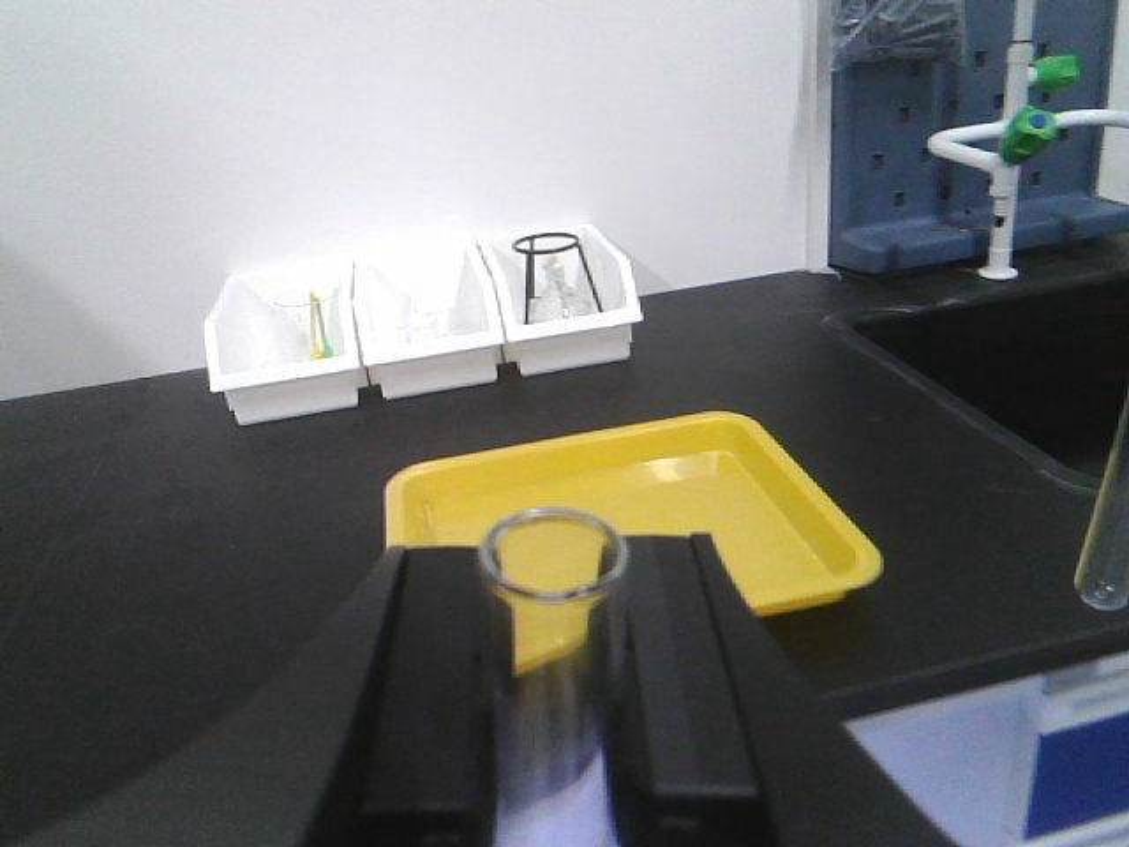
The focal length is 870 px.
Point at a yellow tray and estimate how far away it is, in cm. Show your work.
Position in the image: (708, 472)
Edges: (450, 458), (863, 535)
Apparent span = √((863 − 450)² + (535 − 458)²) = 420 px
Real span ≈ 34.2 cm
Distance = focal length × real span ÷ apparent span = 870 × 34.2 ÷ 420 = 70.8 cm
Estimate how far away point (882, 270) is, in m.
1.137
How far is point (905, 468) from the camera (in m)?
0.738
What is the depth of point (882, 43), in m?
1.039
